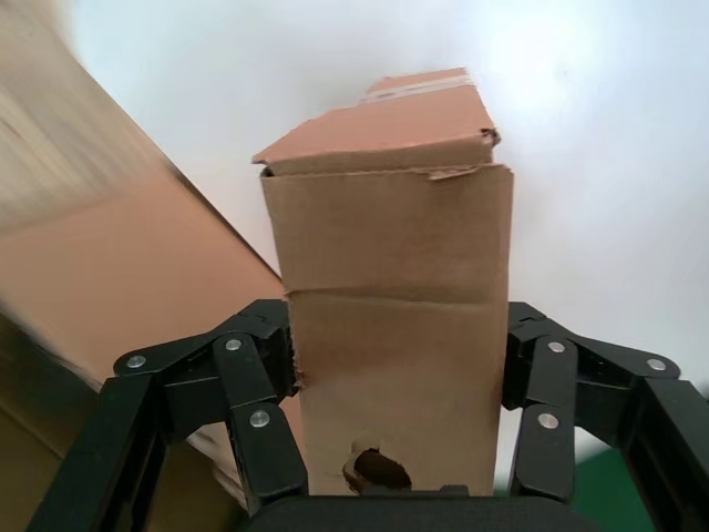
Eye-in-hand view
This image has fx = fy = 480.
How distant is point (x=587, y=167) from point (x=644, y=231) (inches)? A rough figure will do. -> 3 in
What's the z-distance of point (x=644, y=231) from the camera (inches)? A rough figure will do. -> 15 in
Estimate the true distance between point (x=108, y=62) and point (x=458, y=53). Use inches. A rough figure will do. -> 10 in
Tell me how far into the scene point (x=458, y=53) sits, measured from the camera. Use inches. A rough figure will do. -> 13 in
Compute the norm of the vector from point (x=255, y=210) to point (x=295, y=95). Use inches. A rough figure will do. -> 4 in
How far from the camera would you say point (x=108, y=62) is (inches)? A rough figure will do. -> 14 in
